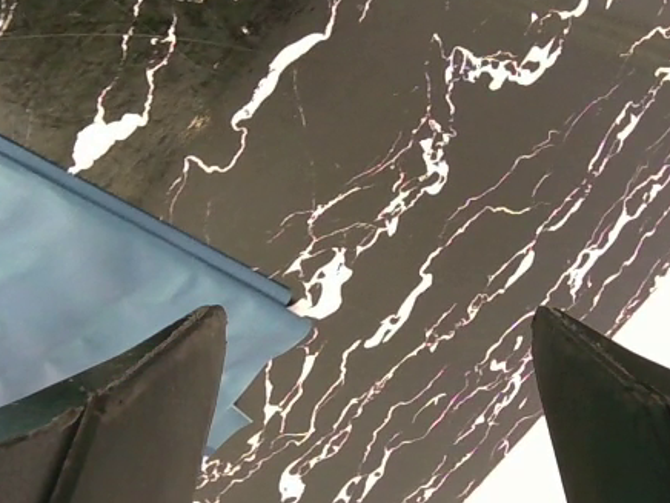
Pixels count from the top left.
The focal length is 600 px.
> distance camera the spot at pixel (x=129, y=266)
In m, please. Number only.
0.241
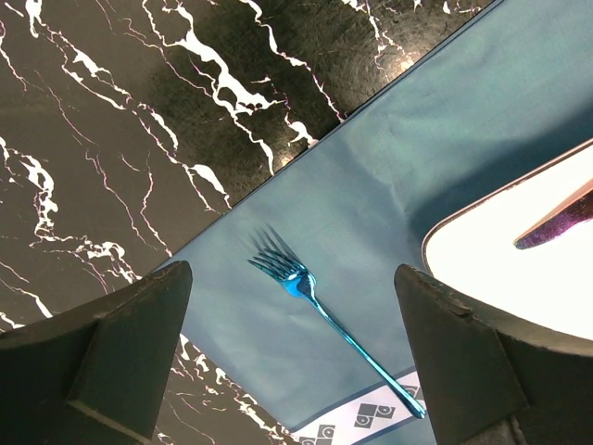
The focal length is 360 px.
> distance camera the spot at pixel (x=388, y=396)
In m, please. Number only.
0.310
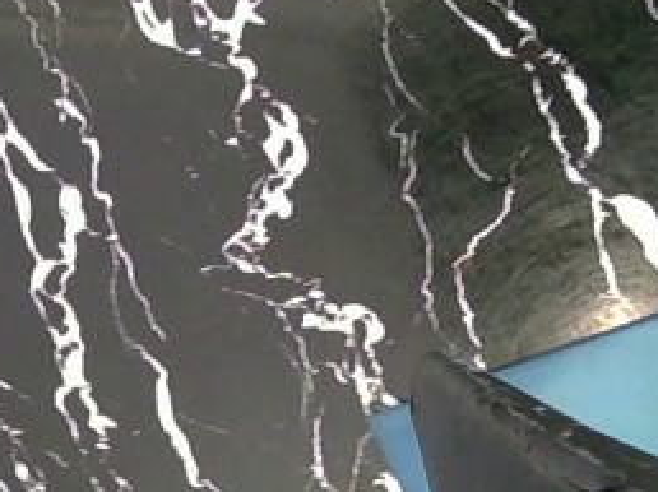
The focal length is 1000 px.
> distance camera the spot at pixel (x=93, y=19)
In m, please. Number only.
0.406
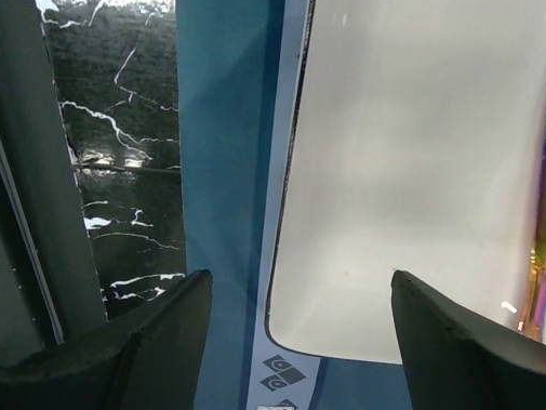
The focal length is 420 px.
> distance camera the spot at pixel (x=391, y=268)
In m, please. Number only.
0.208
